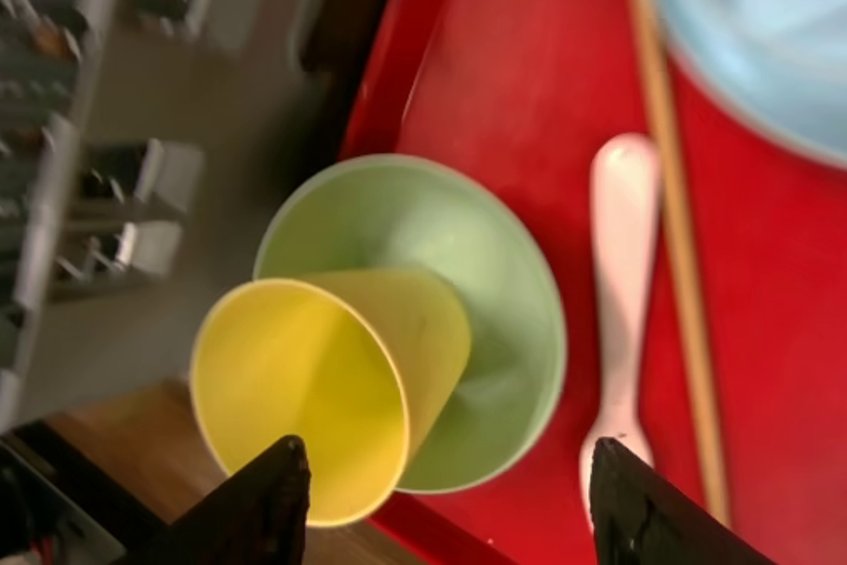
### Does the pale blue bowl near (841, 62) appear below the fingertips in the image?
No.

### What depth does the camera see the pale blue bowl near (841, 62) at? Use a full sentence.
The pale blue bowl appears at a camera distance of 16.1 cm.

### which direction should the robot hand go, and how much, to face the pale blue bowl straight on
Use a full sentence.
To face the pale blue bowl head-on, the hand should translate 11.8 cm right and 5.9 cm up.

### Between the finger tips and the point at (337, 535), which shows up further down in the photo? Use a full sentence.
In the photo, the point at (337, 535) appears further down.

